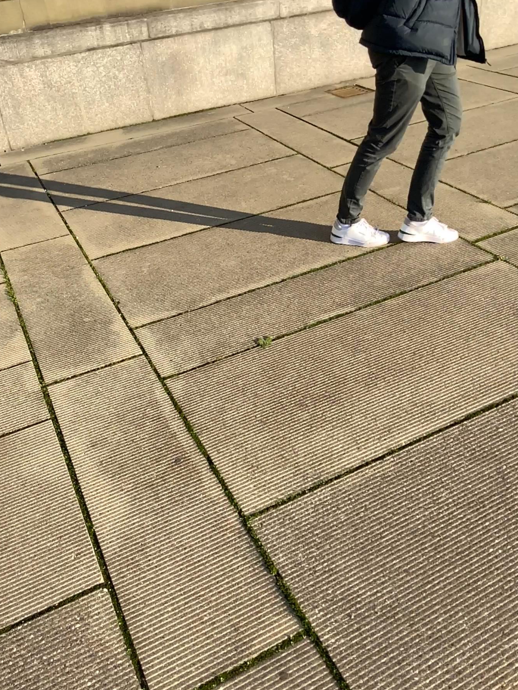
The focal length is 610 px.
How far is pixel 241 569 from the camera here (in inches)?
64.6

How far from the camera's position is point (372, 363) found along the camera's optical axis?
231 cm

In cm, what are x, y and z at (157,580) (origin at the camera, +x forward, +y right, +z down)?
(163, -27, 62)

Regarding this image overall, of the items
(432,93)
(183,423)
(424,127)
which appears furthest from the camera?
(424,127)

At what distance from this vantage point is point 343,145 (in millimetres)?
4325

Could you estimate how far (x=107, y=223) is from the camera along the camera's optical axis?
11.6 ft

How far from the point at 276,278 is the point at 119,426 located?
1.12 metres

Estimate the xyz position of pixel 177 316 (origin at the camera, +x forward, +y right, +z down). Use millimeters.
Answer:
(2677, -356, -125)

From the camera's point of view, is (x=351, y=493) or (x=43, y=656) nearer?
(x=43, y=656)

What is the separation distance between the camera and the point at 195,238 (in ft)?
10.9

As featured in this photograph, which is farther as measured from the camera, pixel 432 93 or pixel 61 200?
pixel 61 200

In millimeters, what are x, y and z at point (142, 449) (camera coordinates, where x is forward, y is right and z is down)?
(2029, -383, 345)

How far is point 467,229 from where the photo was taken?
3.14m

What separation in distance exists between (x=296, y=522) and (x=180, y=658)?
47cm

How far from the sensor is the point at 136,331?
260 centimetres

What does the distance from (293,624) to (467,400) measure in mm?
997

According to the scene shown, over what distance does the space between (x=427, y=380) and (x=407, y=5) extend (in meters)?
1.42

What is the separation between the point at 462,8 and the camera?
2416 millimetres

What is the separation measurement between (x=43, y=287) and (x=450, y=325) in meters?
1.89

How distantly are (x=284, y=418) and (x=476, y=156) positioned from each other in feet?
8.39

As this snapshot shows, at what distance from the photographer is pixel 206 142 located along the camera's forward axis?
15.3ft

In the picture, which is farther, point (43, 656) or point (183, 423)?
point (183, 423)

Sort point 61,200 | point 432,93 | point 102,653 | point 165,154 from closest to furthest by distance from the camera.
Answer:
point 102,653 < point 432,93 < point 61,200 < point 165,154
